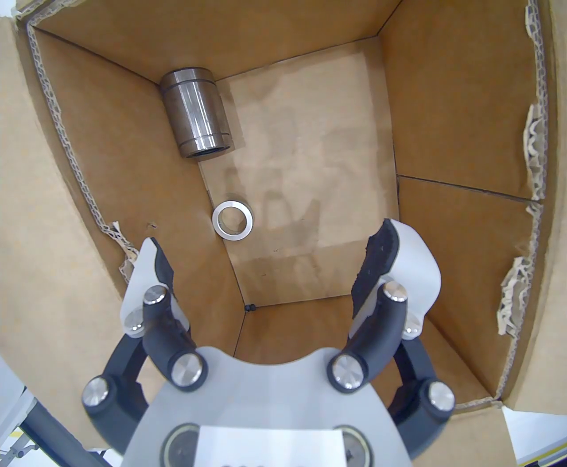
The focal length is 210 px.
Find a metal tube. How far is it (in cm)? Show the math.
Pixel: (196, 112)
Edges: (169, 121), (223, 103)
Span in pixels = √((223 - 169)² + (121 - 103)²) = 57 px
True span ≈ 5.3 cm
Distance = focal length · true span / span in pixels = 210 · 5.3 / 57 = 19.5 cm
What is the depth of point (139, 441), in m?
0.044
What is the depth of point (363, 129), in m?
0.213
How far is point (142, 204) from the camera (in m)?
0.146
